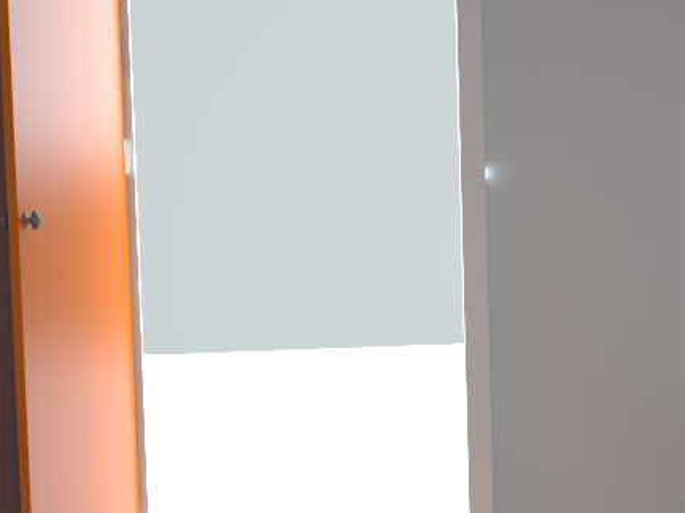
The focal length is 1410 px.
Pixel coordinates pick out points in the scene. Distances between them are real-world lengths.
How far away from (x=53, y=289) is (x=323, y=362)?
12.9 meters

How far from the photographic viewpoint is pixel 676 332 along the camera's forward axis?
148 inches

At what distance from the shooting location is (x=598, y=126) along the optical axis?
3.71 m

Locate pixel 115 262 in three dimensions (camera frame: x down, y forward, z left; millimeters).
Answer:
(15, 3544, 560)

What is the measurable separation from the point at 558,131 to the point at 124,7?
117 centimetres

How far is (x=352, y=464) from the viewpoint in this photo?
34.9 ft

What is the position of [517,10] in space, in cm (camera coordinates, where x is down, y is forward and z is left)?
(-65, 369, -46)

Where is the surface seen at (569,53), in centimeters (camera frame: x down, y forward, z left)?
(-54, 370, -60)

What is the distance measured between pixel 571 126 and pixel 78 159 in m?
1.30

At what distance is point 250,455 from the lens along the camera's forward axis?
438 inches

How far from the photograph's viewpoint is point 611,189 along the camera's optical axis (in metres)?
3.73

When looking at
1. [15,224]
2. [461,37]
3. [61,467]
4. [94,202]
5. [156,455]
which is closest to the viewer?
[15,224]

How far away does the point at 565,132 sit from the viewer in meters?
3.72

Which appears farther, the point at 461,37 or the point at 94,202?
the point at 461,37

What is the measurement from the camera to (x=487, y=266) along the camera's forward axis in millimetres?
3712

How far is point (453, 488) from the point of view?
9744mm

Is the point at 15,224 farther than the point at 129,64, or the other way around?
the point at 129,64

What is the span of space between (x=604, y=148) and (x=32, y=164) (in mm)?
1560

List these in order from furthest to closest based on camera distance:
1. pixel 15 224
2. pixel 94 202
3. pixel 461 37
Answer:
pixel 461 37, pixel 94 202, pixel 15 224

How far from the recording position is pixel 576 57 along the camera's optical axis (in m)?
3.70

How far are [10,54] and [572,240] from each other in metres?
1.62

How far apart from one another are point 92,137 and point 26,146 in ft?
1.65
